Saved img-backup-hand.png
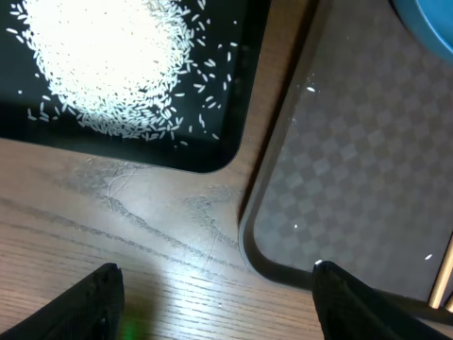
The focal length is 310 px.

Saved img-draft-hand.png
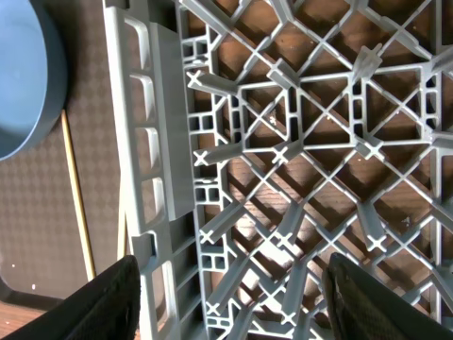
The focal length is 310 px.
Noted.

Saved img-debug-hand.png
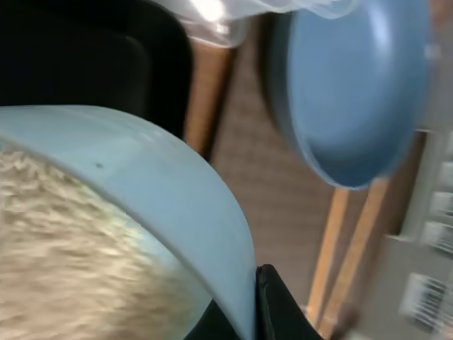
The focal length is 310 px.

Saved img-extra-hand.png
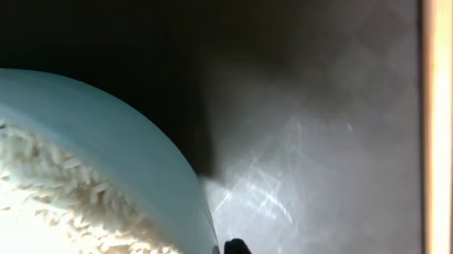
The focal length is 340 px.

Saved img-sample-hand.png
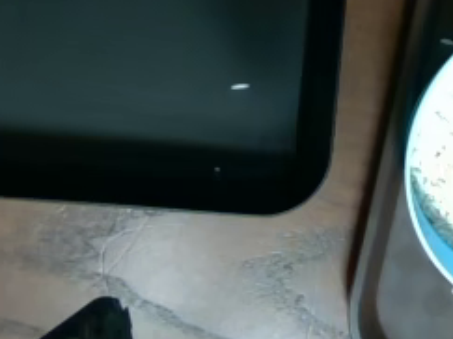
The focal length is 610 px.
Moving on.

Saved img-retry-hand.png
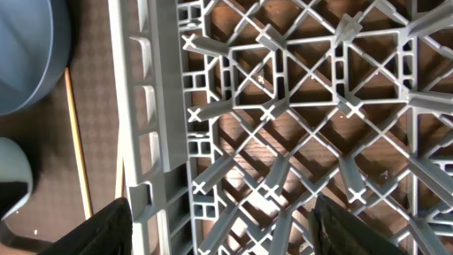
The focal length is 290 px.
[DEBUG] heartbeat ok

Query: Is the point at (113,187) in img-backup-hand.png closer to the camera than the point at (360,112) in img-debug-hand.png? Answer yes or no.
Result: Yes.
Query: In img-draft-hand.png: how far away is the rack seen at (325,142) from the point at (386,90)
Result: 5.9 cm.
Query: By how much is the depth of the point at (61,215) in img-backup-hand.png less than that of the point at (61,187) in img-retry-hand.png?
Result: 13.2 cm.
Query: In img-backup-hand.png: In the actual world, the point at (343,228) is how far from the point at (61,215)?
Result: 23.8 cm.
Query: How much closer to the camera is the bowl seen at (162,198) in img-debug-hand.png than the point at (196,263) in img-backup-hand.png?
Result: 19.7 cm.
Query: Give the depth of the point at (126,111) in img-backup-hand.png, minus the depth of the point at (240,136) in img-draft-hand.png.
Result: -4.8 cm.
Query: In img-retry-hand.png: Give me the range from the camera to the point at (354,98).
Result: 24.1 cm.
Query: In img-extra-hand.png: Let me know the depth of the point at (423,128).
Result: 11.2 cm.
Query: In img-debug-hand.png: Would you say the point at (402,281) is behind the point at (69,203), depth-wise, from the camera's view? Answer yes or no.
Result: Yes.
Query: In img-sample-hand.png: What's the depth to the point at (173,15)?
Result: 25.4 cm.
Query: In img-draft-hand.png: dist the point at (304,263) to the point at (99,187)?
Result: 23.5 cm.
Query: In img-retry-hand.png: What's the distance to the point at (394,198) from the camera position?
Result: 25.1 cm.
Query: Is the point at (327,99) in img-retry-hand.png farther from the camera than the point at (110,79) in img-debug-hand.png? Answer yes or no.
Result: Yes.
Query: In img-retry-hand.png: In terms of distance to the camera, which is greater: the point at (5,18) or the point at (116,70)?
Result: The point at (5,18).
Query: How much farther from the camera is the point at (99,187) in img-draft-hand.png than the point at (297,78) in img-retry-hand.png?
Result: 8.8 cm.
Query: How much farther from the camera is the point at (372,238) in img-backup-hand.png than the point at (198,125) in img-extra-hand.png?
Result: 17.1 cm.
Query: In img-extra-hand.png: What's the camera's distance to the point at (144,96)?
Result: 10.0 cm.
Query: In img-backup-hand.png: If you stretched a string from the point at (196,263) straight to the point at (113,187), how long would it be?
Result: 9.6 cm.
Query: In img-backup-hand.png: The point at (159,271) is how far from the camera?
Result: 26.6 cm.
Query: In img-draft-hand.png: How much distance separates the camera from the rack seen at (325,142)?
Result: 25.4 cm.
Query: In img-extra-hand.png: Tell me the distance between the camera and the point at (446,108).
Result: 11.0 cm.
